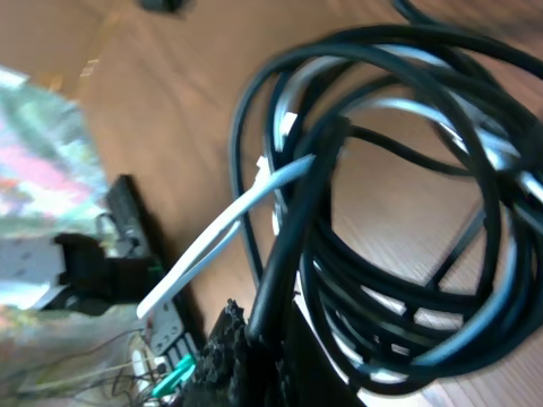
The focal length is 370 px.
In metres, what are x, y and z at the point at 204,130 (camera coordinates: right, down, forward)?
(-0.097, -0.105, 0.522)

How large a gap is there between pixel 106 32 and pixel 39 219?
58.3 centimetres

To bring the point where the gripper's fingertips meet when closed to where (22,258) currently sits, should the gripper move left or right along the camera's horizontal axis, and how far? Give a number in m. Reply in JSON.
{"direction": "left", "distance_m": 0.253}

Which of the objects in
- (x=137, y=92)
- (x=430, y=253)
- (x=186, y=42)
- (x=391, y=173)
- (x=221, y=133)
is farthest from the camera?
(x=137, y=92)

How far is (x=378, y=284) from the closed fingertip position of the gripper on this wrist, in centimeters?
5.2

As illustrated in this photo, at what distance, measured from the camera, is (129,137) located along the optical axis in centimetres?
64.2

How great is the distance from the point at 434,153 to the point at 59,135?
2.879 ft

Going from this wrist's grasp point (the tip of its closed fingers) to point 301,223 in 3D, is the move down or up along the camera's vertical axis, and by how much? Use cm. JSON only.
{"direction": "up", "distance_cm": 3.0}

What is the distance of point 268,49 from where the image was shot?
47.0 centimetres

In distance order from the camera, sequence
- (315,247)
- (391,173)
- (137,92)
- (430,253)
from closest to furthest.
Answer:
(315,247) → (430,253) → (391,173) → (137,92)

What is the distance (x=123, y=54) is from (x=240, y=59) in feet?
1.100

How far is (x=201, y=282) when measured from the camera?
0.478m

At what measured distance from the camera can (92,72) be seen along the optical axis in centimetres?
77.7

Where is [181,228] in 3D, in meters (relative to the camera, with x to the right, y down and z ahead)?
(-0.129, 0.036, 0.520)

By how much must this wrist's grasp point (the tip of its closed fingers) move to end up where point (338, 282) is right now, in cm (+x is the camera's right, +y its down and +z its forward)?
(2.8, -0.9, 2.8)

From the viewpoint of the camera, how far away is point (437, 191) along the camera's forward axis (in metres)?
0.325

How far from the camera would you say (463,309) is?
0.129 meters

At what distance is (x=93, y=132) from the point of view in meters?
0.731

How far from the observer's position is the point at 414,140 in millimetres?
343

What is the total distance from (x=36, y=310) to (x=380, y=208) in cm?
36.5

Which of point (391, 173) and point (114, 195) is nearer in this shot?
point (391, 173)

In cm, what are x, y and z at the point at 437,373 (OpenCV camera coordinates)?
(5.4, 5.6, 12.4)

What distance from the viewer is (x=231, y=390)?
6.0 centimetres

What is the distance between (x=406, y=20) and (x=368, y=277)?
332 mm

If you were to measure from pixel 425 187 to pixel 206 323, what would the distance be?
0.305 metres

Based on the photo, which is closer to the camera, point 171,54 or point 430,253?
point 430,253

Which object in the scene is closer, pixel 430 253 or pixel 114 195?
pixel 430 253
